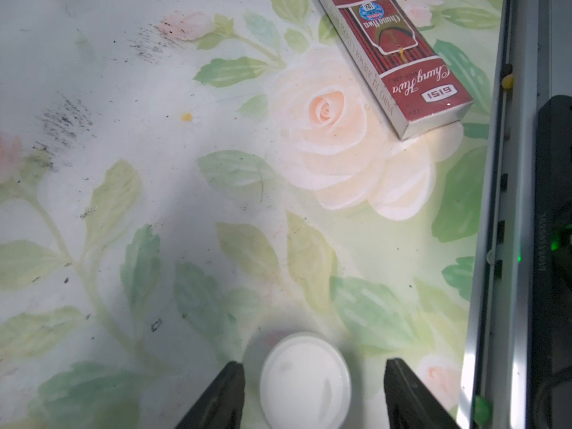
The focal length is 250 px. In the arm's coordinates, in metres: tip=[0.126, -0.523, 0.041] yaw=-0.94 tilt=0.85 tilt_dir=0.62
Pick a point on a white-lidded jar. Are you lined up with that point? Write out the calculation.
White-lidded jar: pixel (305, 381)
Going straight down, the gripper lands at: (315, 363)
Error right in the picture ≈ -0.004 m
Error up in the picture ≈ -0.005 m
Picture right, in the arm's axes = (cos(yaw), sin(yaw)) = (cos(-0.94), sin(-0.94)) = (0.590, -0.808)
Picture up, in the arm's axes = (-sin(yaw), cos(yaw)) = (0.808, 0.590)
Move = error right × picture right + error up × picture up = -0.004 × (0.590, -0.808) + (-0.005) × (0.808, 0.590) = (-0.006, 0.000) m
New position = tip + move = (0.126, -0.523) + (-0.006, 0.000) = (0.120, -0.523) m
Length of the move = √((-0.006)² + 0.000²) = 0.006 m
Lined up (within 0.02 m)? 0.006 < 0.02, so yes
